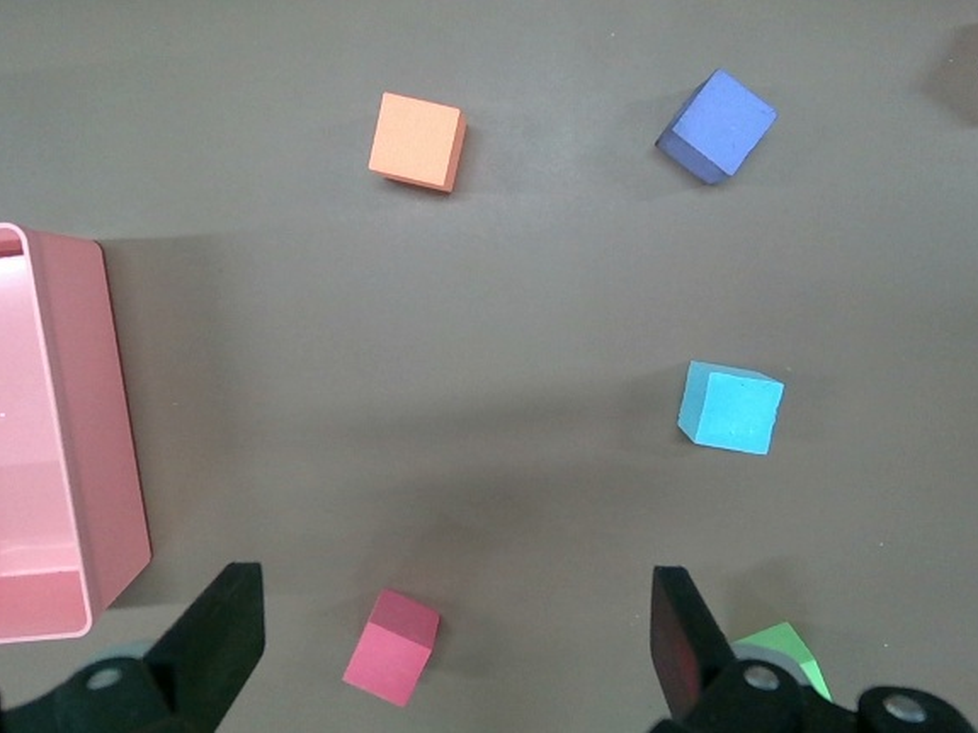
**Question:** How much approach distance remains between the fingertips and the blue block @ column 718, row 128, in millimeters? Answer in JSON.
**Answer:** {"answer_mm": 349}

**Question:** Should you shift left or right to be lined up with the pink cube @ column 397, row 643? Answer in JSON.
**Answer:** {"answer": "left"}

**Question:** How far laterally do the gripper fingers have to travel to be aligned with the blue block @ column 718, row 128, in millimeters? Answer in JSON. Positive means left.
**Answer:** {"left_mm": -173}

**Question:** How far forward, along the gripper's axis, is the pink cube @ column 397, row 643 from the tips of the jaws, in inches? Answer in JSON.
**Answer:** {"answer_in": 14.2}

